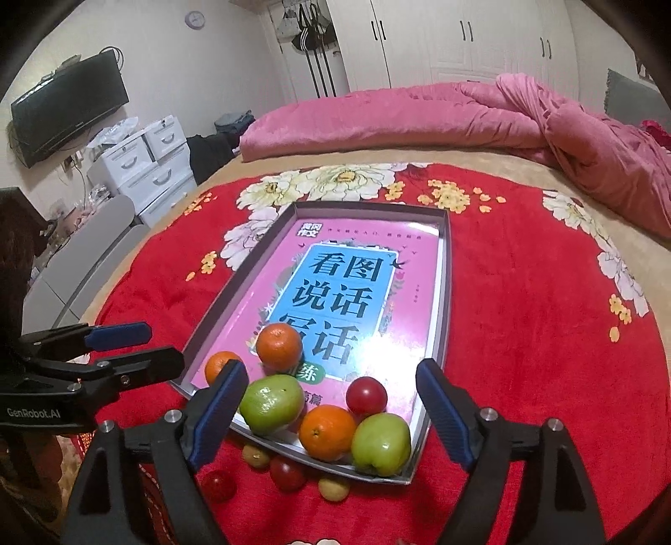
How much more distant from the viewpoint is the surface at 322,75 than the surface at 264,270, in inches? Number only. 78
How much farther from the camera is the surface at 370,271 than the surface at 141,379, in inches? Number only. 8
What's the distance to the surface at 492,150 from the camera position, in inches? Number only. 20
